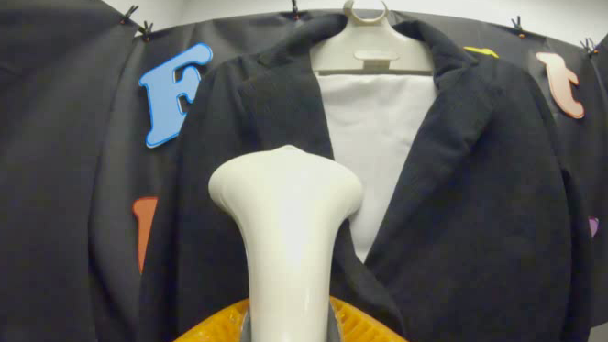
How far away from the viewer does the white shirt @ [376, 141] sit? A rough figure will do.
24 centimetres
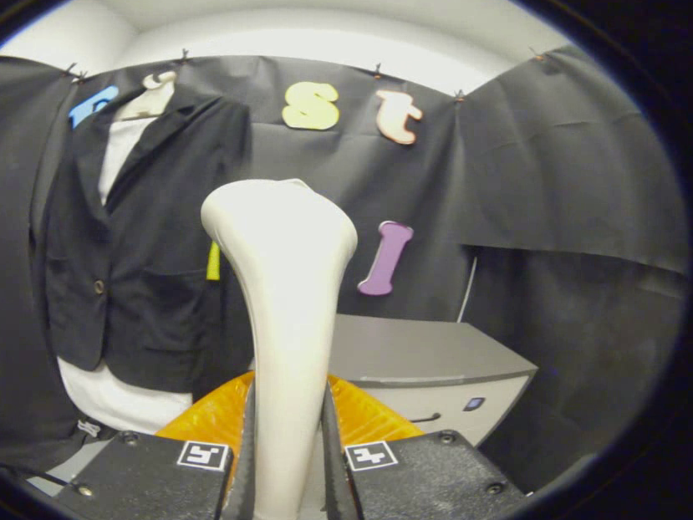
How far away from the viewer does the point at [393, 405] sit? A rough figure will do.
34 centimetres
